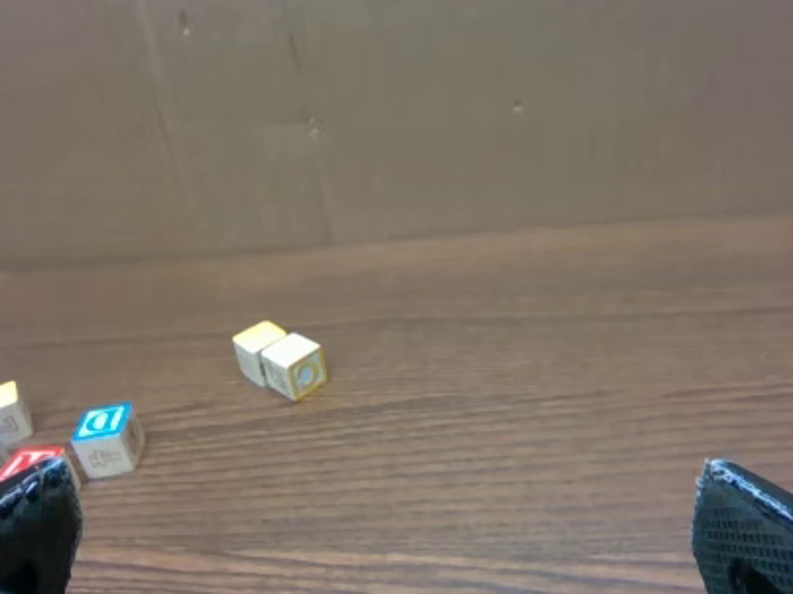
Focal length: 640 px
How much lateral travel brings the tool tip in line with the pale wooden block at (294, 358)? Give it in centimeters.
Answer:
6.0 centimeters left
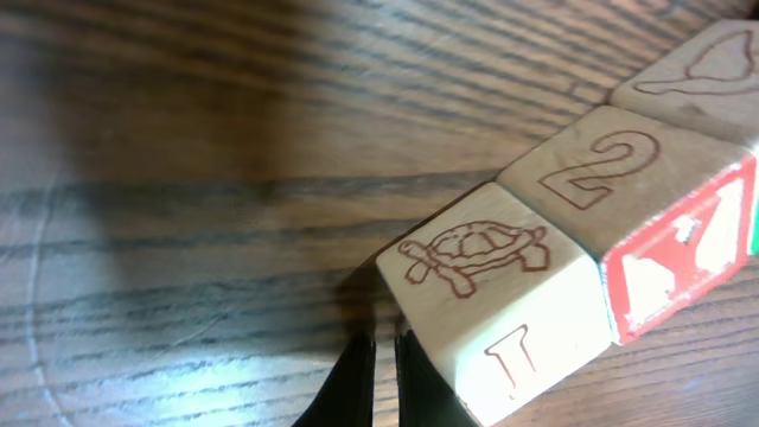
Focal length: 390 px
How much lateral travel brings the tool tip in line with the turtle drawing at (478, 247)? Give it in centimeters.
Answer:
2.0 centimeters right
